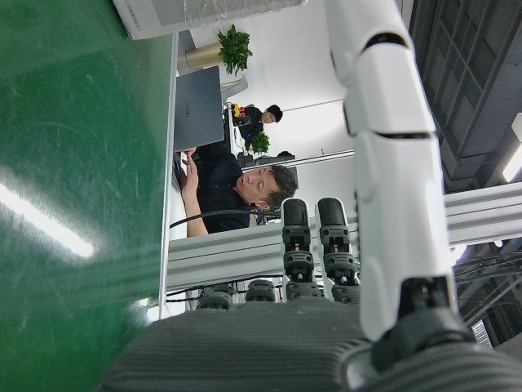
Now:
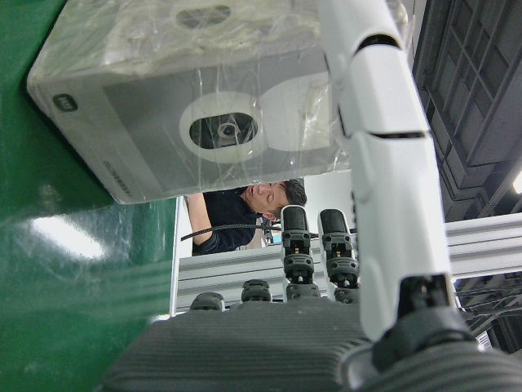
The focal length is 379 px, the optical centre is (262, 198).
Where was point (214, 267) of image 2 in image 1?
[204, 247]
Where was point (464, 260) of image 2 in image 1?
hidden
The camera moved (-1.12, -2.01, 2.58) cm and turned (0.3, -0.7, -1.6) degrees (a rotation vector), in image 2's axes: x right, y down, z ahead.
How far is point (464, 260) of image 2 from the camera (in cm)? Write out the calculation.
In image 1: hidden, so can't triangulate
Depth by eye ~ 42.3 cm
